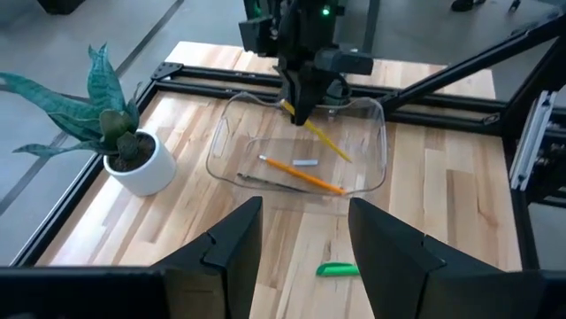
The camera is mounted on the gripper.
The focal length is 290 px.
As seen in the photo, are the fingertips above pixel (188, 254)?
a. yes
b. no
a
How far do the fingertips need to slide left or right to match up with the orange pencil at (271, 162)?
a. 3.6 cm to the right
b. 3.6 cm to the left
b
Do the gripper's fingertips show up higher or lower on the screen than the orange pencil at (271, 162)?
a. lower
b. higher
a
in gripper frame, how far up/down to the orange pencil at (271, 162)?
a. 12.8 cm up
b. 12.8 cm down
b
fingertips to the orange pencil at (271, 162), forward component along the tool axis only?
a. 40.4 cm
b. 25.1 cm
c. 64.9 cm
a
